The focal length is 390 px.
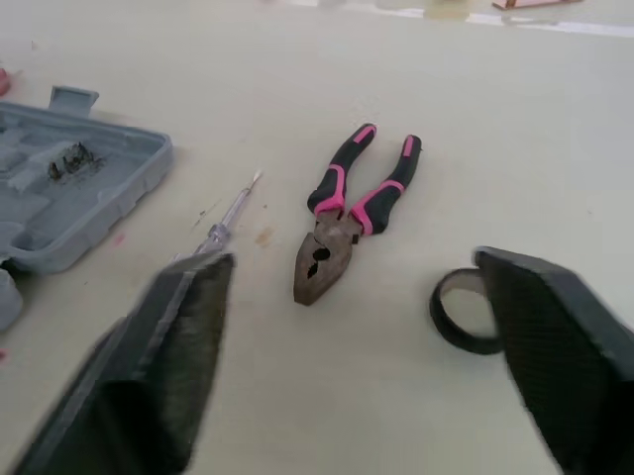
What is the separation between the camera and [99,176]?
9.88 inches

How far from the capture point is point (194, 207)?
23.7 cm

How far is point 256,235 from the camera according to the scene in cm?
22.0

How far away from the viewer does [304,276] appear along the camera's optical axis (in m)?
0.192

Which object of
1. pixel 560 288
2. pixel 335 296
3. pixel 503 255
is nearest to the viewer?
pixel 560 288

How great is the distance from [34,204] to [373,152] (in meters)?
0.216

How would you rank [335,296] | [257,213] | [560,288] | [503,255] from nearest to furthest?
[560,288] → [503,255] → [335,296] → [257,213]

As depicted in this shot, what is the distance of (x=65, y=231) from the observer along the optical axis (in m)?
0.204

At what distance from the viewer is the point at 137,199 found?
0.782 feet

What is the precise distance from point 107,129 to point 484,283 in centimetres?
27.4

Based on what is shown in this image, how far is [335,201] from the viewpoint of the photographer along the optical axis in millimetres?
226

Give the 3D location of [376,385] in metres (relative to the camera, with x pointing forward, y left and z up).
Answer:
(0.154, -0.024, -0.060)

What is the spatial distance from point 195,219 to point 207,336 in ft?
0.542

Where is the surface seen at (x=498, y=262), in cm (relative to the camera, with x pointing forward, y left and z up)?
(9.0, -4.2, -0.6)

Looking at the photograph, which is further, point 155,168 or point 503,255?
point 155,168

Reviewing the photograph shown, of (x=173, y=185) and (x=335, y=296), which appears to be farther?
(x=173, y=185)

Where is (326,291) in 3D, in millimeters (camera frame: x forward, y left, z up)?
(191, -4, -27)

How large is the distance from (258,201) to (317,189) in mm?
37

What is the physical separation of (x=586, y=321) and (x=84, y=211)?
0.815 ft

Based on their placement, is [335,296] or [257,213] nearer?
[335,296]

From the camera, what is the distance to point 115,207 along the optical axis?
223 mm

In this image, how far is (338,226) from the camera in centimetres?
21.4
